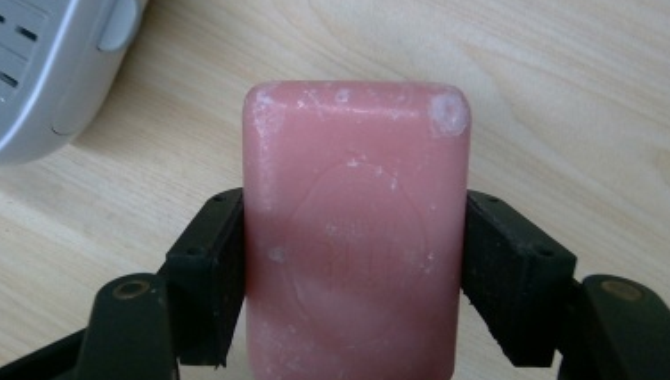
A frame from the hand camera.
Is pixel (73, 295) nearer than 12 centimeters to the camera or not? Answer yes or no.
no
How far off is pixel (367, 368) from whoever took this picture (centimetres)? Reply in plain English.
Close to 8.6 centimeters.
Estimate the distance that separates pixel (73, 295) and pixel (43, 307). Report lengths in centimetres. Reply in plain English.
I'd say 1.6 centimeters.
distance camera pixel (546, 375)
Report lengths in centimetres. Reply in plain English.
Pixel (546, 375) sits about 16.5 centimeters away.
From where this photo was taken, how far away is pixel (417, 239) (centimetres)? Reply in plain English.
About 8.2 centimeters from the camera.
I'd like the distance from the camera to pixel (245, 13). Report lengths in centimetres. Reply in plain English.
Close to 15.6 centimeters.
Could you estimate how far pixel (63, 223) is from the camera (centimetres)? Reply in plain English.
Roughly 16.5 centimeters.
